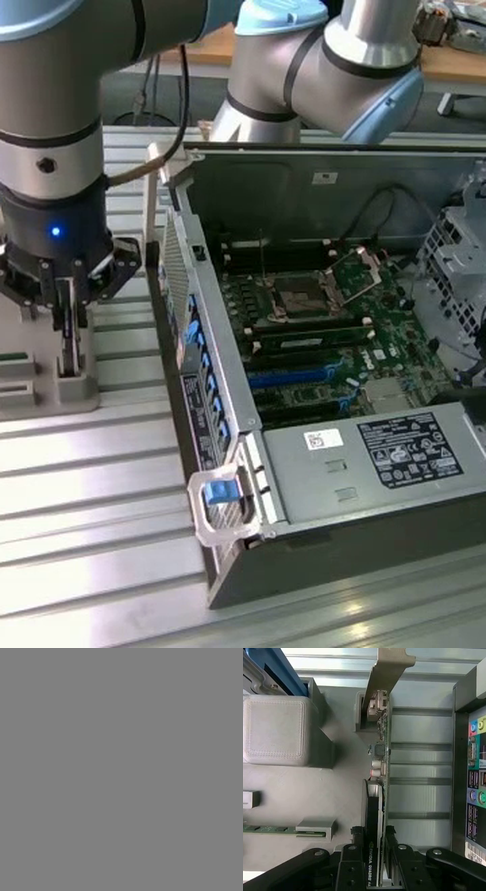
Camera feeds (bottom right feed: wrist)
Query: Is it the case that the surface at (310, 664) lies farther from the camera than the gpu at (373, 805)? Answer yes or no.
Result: yes
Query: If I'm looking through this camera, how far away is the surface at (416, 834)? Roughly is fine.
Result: 23 cm
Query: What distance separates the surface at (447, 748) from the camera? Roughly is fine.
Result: 23 cm
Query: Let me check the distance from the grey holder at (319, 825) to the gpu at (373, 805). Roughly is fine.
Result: 9 cm
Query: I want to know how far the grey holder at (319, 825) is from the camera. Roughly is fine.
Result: 20 cm
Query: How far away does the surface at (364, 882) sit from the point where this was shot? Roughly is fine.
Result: 8 cm
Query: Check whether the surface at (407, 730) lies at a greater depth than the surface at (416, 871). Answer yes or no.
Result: yes
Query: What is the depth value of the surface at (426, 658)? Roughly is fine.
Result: 23 cm
